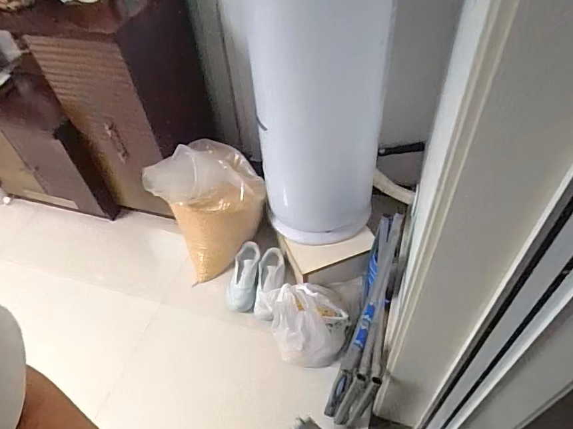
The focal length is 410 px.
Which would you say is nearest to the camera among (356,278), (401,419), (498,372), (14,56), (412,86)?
(498,372)

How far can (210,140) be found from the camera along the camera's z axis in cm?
146.8

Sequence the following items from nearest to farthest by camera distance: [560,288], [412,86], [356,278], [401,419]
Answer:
[560,288], [401,419], [412,86], [356,278]

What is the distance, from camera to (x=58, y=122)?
154.7 centimetres

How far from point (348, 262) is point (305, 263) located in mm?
176

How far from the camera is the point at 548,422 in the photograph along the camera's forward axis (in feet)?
3.689

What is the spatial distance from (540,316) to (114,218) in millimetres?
1633

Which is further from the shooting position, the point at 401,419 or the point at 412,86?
the point at 412,86

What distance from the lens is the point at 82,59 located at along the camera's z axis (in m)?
1.268

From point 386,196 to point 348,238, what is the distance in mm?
224

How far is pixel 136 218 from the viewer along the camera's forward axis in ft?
5.813

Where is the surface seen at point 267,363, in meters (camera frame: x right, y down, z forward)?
(-0.063, 0.491, 1.352)

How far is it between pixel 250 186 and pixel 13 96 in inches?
40.43

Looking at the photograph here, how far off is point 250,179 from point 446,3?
78.9cm

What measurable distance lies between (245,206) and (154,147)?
0.405 m

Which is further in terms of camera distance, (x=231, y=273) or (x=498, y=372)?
(x=231, y=273)

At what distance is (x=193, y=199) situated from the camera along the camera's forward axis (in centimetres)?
138.0

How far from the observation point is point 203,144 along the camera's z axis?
1.484 metres

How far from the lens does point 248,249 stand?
1519 millimetres

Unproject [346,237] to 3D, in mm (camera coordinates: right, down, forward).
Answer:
(211, 81, 1452)

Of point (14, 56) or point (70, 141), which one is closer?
point (70, 141)

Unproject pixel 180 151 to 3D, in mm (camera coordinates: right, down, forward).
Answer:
(-377, -223, 1455)

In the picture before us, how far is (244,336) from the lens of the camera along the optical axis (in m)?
1.423
